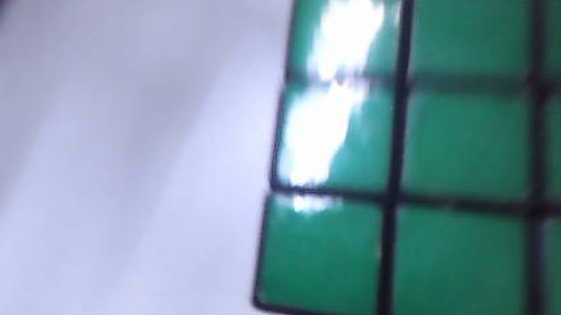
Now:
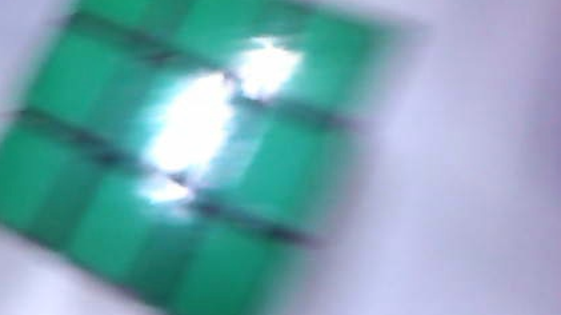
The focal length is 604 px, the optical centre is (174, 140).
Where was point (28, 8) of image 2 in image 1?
hidden
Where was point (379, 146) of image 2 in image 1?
out of view
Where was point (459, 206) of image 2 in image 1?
out of view
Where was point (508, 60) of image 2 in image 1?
out of view
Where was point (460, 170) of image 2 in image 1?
out of view
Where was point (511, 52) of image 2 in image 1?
out of view
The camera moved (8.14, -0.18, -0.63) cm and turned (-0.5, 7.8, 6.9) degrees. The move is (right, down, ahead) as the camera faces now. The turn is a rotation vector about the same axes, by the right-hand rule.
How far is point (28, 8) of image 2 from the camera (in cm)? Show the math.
Match in image 1: hidden, so can't triangulate
Depth: about 17.7 cm
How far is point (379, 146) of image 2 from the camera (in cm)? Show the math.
Match in image 1: out of view, so can't triangulate
Depth: about 15.0 cm
